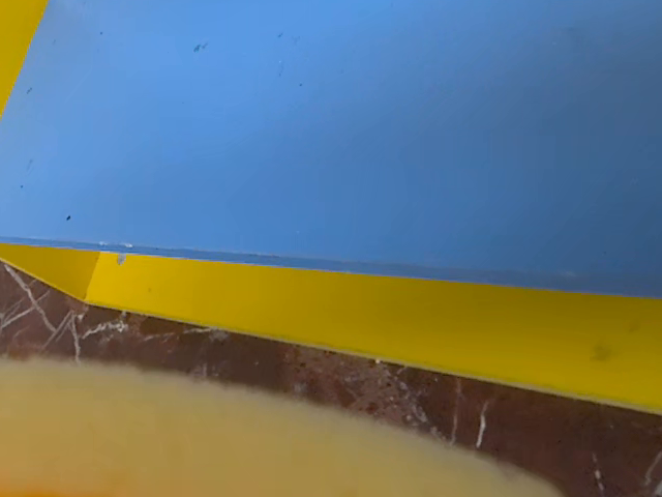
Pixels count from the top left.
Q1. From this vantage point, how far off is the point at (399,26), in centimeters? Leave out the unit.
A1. 28.9

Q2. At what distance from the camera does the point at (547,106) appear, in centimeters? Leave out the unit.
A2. 24.2

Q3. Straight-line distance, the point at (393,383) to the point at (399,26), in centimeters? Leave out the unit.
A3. 18.8

